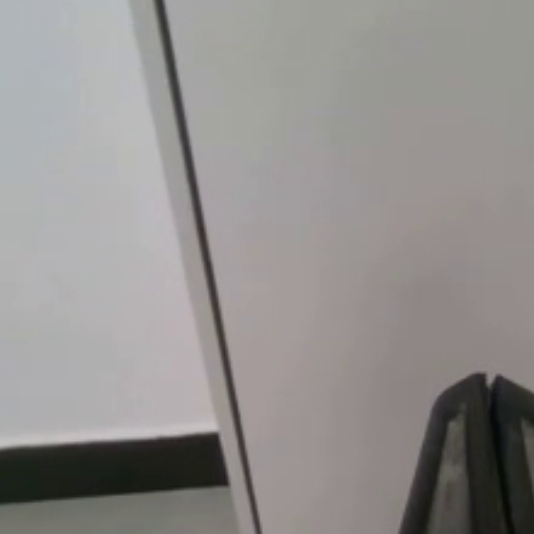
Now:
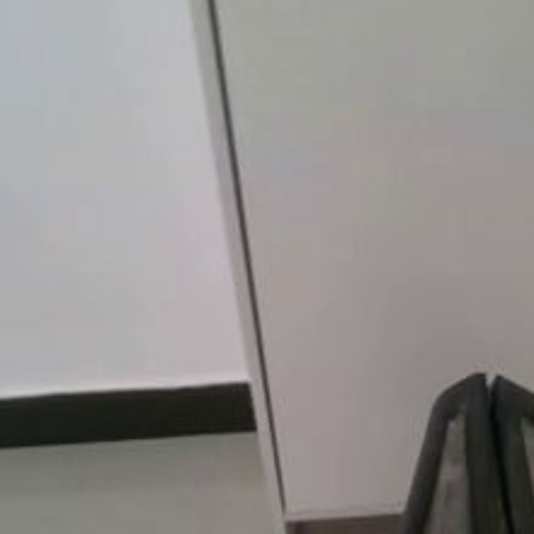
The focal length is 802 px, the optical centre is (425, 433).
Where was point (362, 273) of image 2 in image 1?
[362, 337]
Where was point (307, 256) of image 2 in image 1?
[289, 318]
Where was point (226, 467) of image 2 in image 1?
[203, 529]
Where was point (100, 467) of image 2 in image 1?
[63, 530]
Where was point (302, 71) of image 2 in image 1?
[277, 79]
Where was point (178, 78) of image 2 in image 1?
[139, 85]
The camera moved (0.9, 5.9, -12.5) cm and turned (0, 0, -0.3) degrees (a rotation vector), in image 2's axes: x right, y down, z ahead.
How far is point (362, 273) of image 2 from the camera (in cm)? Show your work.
In image 1: (362, 337)
Lens distortion: small
With the camera's turn undone = (362, 337) rotated by (0, 0, 0.3) degrees = (363, 337)
Disparity in y = 337 - 273 = 64 px
Pixels from centre = 337 - 433 = -96 px
Depth = (focal length * move down - pixels from centre * move ahead) / disparity = (802 * 5.9 - (-96) * (-12.5)) / 64 = (4731.8 - 1200) / 64 = 3531.8 / 64 = 55.2 cm
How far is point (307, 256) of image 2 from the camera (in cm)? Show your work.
In image 1: (289, 318)
Lens distortion: small
With the camera's turn undone = (289, 318) rotated by (0, 0, 0.3) degrees = (290, 317)
Disparity in y = 317 - 256 = 61 px
Pixels from centre = 317 - 433 = -116 px
Depth = (focal length * move down - pixels from centre * move ahead) / disparity = (802 * 5.9 - (-116) * (-12.5)) / 61 = (4731.8 - 1450) / 61 = 3281.8 / 61 = 53.8 cm
